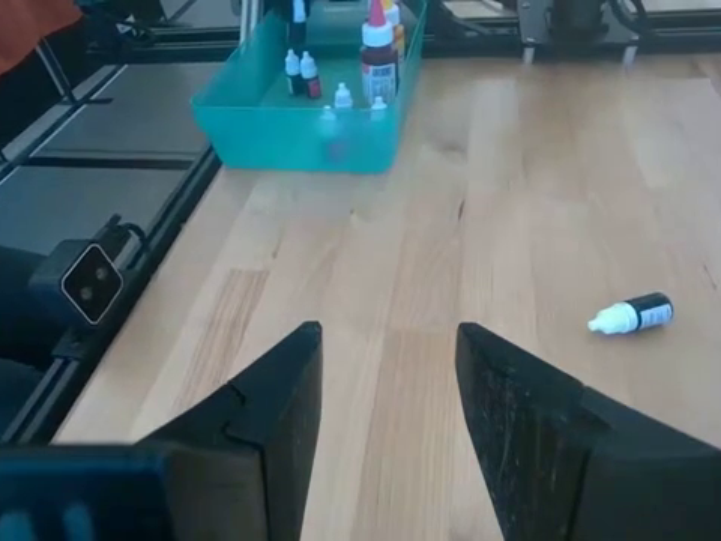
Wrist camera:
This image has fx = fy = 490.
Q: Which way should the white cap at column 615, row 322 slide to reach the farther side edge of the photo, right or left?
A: left
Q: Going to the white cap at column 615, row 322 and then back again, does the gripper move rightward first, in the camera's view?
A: yes
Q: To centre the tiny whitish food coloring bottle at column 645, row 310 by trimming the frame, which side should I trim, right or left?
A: left
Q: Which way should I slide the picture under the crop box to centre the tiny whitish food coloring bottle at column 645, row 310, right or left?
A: left
